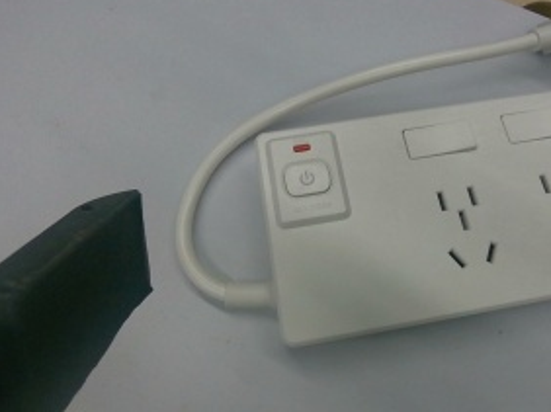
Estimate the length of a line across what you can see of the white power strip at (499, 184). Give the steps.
Real size ≈ 8.3 cm
Edge pixels: (487, 102), (517, 303)
Size in the image = √((517 - 487)² + (303 - 102)²) = 203 px
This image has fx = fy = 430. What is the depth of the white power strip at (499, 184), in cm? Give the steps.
Depth = focal length × real size / size in the image = 430 × 8.3 / 203 = 17.6 cm
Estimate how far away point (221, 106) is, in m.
0.211
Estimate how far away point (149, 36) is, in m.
0.226
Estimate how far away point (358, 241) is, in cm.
16.3
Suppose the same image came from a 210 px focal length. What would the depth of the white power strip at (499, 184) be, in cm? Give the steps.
Depth = focal length × real size / size in the image = 210 × 8.3 / 203 = 8.6 cm
